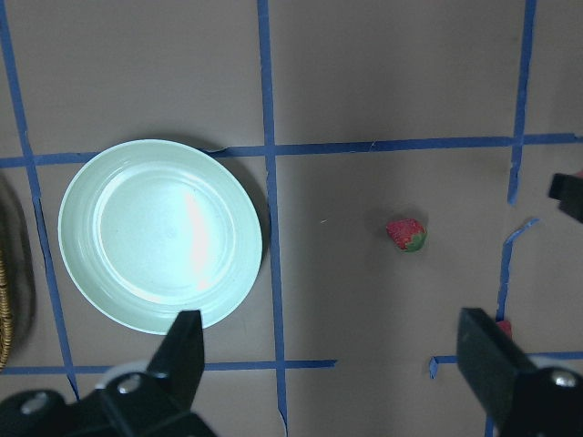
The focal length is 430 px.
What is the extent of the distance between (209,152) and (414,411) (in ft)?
1.190

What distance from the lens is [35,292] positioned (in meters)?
0.452

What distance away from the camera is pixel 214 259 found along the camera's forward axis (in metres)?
0.435

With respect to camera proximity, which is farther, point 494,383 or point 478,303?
point 478,303

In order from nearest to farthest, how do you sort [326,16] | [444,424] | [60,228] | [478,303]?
1. [326,16]
2. [60,228]
3. [478,303]
4. [444,424]

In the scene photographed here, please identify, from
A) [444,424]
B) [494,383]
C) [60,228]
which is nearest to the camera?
[494,383]

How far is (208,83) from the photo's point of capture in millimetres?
396

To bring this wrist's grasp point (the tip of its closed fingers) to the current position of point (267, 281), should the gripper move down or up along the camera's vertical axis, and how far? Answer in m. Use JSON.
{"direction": "down", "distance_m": 0.029}

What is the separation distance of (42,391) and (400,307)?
393 mm

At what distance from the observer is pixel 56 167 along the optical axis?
41.7cm

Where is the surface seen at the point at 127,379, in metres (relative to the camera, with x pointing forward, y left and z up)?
(0.100, 0.040, -0.038)

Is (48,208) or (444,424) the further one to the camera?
(444,424)

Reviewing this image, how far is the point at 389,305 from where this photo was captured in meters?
0.450

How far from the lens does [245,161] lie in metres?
0.413

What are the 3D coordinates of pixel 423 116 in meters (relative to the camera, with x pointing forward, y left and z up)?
(0.401, -0.117, 0.094)

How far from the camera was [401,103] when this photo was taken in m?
0.398

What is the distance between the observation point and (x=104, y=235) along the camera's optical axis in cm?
42.9

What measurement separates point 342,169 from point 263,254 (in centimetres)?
11.8

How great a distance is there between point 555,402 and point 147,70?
0.400 m

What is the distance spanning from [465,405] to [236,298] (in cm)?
28.7

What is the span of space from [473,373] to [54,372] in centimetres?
49.2

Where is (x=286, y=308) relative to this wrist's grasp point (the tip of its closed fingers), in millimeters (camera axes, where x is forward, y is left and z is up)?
(293, 24, -58)

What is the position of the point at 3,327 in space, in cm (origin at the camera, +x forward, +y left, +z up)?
(42.4, 29.5, -11.0)

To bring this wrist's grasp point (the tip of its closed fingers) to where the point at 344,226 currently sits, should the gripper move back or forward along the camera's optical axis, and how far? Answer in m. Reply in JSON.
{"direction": "forward", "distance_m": 0.269}

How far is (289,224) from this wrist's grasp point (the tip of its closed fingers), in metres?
0.272

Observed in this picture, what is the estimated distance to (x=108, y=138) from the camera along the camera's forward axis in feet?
1.345

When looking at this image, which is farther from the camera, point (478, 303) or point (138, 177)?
point (478, 303)
